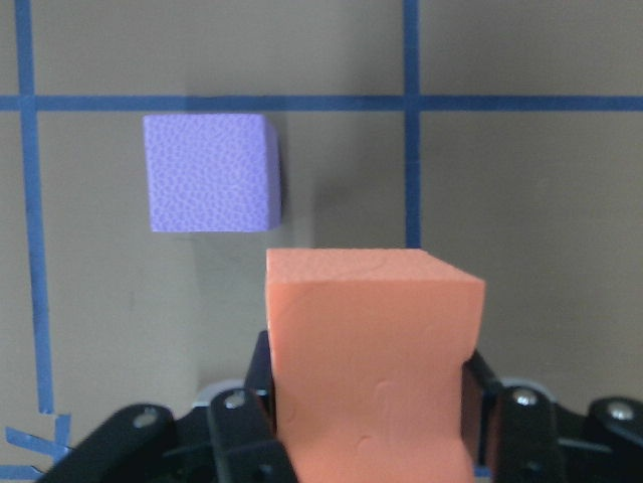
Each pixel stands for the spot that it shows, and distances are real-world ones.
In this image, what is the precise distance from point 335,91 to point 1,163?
0.215 metres

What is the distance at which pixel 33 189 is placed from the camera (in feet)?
0.972

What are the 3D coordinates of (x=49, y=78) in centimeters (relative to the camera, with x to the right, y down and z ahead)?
(-17.5, -10.0, 29.2)

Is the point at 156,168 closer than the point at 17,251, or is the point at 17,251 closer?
the point at 156,168

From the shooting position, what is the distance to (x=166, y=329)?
0.304m

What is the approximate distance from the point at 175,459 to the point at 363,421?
5.2 centimetres

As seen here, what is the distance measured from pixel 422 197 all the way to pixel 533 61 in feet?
0.363

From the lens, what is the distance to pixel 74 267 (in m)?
0.300

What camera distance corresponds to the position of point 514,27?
0.968ft

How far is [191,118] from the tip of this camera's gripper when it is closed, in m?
0.146

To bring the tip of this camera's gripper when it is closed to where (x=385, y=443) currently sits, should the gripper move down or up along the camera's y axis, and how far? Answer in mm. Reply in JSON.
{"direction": "down", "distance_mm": 18}

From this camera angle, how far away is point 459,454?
0.434 feet

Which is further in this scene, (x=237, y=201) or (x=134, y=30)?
(x=134, y=30)

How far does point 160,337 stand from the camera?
11.99 inches

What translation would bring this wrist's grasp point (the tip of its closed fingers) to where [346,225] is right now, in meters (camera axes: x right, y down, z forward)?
(-0.001, -0.048, 0.143)

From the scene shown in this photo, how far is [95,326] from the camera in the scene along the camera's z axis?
0.303 meters

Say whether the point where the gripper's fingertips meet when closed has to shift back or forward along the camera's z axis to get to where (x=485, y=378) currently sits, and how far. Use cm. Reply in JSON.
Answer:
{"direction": "back", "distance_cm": 3.9}

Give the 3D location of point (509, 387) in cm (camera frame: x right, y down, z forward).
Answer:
(4.3, 3.6, 11.3)

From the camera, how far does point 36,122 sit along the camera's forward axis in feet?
0.962

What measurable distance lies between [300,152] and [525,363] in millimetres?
202

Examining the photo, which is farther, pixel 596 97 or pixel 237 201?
pixel 596 97

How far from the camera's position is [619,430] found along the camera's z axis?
96mm

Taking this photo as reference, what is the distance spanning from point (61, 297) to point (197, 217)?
0.134m

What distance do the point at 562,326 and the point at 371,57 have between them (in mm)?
214

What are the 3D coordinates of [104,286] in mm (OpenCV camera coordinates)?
(-144, 30, 302)
